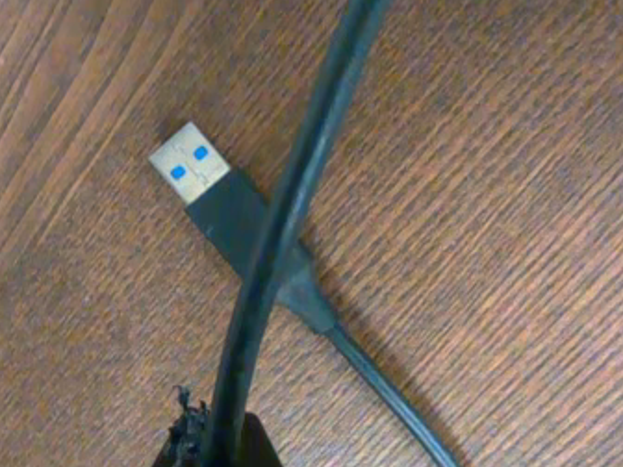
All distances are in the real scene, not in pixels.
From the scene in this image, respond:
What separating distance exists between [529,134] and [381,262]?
0.037m

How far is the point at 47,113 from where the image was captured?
12.9 centimetres

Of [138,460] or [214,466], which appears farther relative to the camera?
[138,460]

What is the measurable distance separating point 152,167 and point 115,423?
61 millimetres

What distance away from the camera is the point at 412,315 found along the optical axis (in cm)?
12.6

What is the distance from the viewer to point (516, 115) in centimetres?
11.8

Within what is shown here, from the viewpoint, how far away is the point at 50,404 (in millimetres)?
139

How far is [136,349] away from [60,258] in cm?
2.7

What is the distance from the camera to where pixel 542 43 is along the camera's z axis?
0.116 metres

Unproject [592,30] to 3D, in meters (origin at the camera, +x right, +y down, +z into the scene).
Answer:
(0.050, -0.036, 0.114)

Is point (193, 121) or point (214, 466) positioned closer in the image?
point (214, 466)

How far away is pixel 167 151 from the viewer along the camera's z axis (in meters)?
0.126

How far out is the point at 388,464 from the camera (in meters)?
0.131

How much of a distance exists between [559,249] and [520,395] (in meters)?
0.030

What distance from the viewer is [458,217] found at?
12.2 cm

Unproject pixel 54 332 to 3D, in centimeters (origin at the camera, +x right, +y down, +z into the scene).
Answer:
(-6.1, 2.4, 13.6)

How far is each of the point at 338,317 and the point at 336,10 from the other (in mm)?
62

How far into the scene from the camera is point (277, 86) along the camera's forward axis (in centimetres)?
12.2

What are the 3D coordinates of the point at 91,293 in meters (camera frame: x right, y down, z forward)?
(-0.051, 0.014, 0.134)

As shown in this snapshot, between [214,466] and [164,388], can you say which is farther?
[164,388]

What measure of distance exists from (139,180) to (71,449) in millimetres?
69
